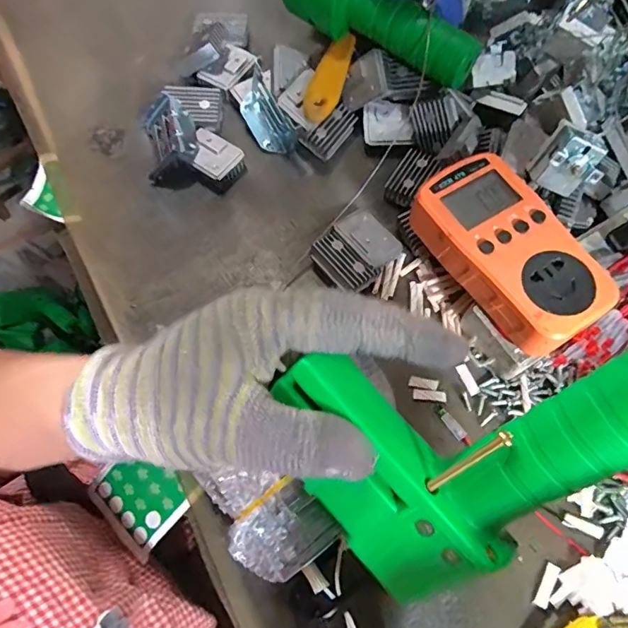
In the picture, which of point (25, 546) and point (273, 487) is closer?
point (25, 546)

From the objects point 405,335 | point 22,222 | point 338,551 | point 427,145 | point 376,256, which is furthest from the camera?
point 22,222

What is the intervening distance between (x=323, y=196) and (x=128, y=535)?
27.1 cm

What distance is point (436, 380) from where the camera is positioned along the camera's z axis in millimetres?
310

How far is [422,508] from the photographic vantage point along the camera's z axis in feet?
0.57

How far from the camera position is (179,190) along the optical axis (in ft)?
1.21

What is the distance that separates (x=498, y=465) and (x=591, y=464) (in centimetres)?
3.0

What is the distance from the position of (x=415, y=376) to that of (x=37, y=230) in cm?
113.6

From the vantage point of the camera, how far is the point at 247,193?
1.221 ft

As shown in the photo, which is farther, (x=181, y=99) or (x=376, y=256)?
(x=181, y=99)

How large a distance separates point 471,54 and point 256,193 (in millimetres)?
179

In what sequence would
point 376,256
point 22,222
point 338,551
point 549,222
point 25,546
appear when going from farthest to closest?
point 22,222 → point 376,256 → point 549,222 → point 338,551 → point 25,546

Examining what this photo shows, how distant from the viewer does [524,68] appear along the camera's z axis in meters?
0.38

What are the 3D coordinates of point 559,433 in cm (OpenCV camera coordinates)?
(8.3, 4.1, 15.5)

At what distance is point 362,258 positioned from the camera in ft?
1.08

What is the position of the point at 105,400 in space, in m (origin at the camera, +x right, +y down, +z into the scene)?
(-0.086, 0.036, 0.193)

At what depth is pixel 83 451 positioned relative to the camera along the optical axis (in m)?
0.20

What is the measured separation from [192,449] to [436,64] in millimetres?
302

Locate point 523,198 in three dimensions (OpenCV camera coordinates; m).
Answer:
(0.131, -0.071, 0.293)

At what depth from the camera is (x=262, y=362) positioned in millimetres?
184

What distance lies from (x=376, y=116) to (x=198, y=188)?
151 mm

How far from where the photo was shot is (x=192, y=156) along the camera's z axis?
0.36 meters

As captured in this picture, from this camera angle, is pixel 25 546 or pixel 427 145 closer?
pixel 25 546
